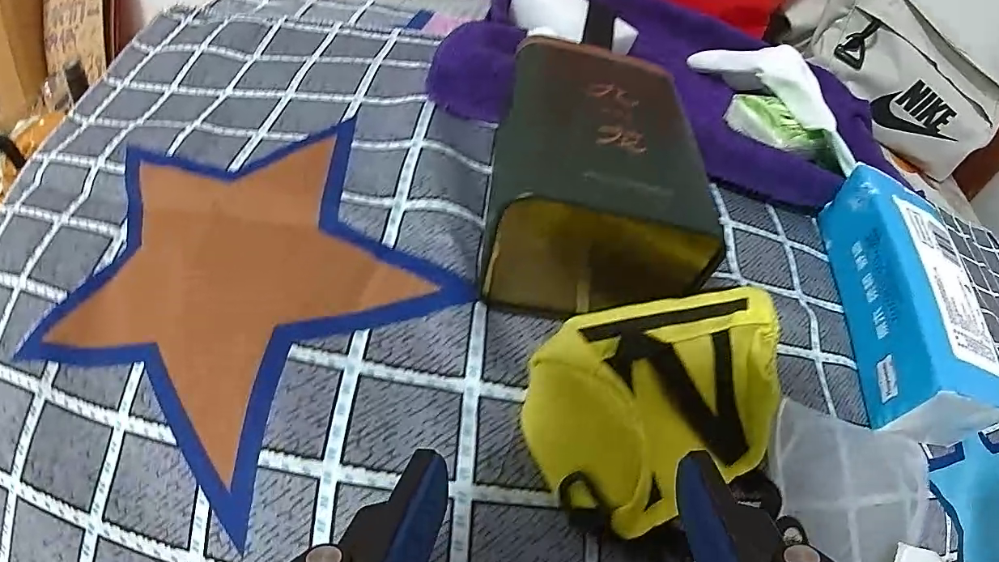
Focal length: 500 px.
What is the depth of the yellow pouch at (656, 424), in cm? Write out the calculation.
True size ≈ 7.4 cm
Opposite edges: (637, 304), (673, 523)
Size in pixels = √((673 - 637)² + (523 - 304)²) = 222 px
Depth = focal length · true size / size in pixels = 500 · 7.4 / 222 = 16.7 cm
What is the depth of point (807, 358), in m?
0.23
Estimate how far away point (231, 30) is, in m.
0.23
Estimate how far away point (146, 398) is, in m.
0.13
